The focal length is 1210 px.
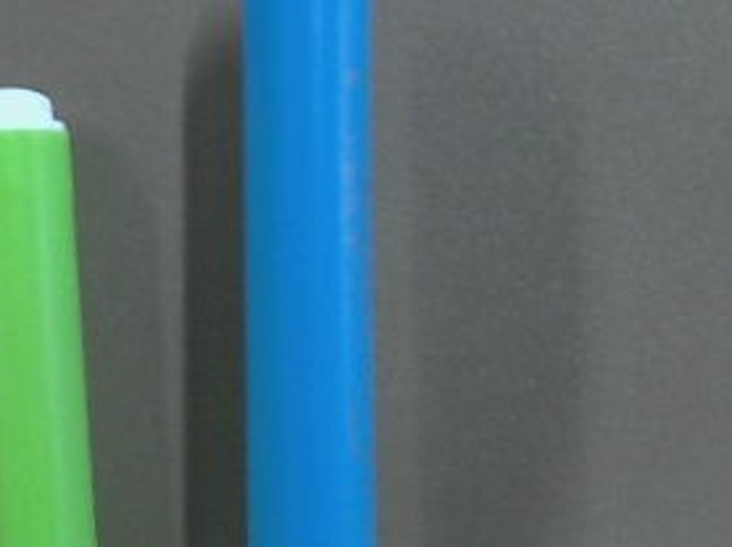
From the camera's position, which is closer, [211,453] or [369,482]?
[369,482]

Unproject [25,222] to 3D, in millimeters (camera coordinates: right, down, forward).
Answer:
(-45, -7, 158)

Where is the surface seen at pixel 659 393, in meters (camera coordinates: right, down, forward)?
(0.041, 0.017, 0.179)

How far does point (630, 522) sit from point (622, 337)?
26 millimetres

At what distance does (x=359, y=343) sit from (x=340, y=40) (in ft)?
0.116

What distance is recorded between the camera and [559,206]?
0.581 feet

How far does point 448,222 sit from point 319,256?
0.128 ft

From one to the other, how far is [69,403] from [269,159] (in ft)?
0.154

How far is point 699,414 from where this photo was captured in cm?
17.9

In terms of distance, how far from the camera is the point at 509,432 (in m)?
0.177

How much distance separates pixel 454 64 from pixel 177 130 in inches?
1.60

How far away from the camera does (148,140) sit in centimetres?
17.2

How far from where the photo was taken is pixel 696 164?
0.586 feet

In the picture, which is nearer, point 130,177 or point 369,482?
point 369,482

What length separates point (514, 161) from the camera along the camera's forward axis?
176 millimetres

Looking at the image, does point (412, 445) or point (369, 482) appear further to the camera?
point (412, 445)

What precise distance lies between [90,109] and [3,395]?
0.043m

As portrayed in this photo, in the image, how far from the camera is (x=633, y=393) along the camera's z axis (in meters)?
0.178

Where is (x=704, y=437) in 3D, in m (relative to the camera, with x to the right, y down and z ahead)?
(0.047, 0.023, 0.179)

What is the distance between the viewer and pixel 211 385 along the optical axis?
0.569 ft

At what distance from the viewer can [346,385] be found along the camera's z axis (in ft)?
0.470
